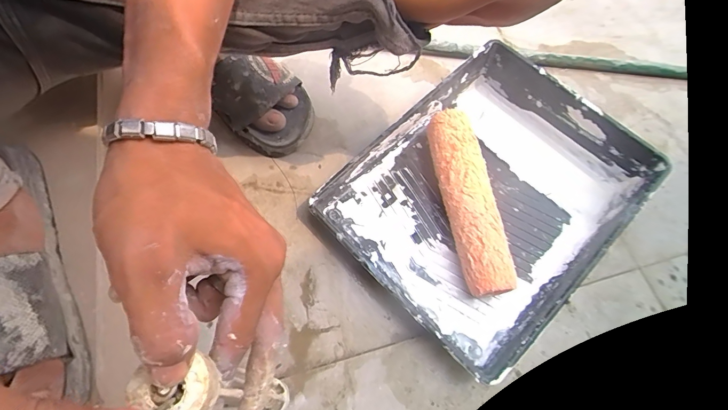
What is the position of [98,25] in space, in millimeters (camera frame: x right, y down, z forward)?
(-193, -130, 267)

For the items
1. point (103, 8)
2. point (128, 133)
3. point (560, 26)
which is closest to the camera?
point (128, 133)

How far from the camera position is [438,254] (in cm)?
44.4

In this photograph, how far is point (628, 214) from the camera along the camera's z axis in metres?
0.436

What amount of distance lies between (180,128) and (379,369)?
333mm

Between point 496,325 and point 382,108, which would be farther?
point 382,108

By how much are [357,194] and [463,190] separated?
12.9 centimetres

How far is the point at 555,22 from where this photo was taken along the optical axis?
0.735 metres

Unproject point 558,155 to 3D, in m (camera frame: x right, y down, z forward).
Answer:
(0.292, -0.075, 0.554)

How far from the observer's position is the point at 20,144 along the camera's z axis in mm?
361

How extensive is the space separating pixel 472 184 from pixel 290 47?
0.808 ft

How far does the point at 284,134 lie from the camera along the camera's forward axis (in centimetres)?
49.8

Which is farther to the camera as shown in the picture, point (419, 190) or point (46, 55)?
point (419, 190)

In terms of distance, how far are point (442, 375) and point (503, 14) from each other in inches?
14.22

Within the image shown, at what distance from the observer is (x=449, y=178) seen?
441mm

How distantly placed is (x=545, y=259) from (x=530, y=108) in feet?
0.770

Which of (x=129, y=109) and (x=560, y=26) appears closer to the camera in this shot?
(x=129, y=109)

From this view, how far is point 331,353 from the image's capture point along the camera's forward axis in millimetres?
406

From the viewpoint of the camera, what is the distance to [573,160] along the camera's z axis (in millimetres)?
549

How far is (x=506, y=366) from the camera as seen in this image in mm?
372

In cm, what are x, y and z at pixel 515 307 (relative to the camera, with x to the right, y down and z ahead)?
(17.5, 11.9, 42.5)

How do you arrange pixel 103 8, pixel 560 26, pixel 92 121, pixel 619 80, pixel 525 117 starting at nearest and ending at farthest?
pixel 103 8, pixel 92 121, pixel 525 117, pixel 619 80, pixel 560 26

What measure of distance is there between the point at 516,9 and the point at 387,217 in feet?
0.839
